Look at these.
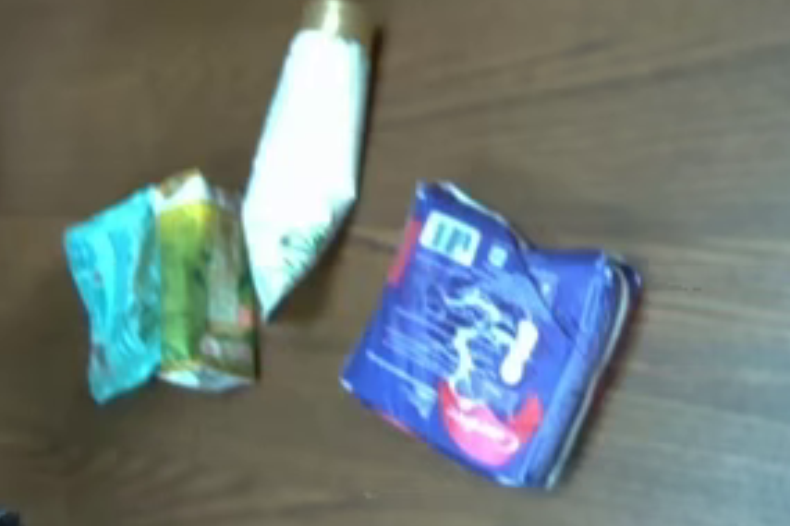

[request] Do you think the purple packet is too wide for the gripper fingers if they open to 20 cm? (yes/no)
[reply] no
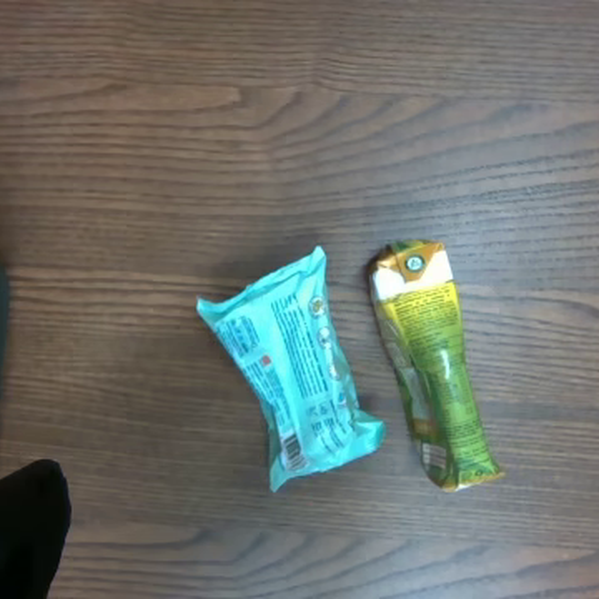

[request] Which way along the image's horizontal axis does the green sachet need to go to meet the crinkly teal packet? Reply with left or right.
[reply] left
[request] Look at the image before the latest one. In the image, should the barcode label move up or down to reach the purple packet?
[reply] down
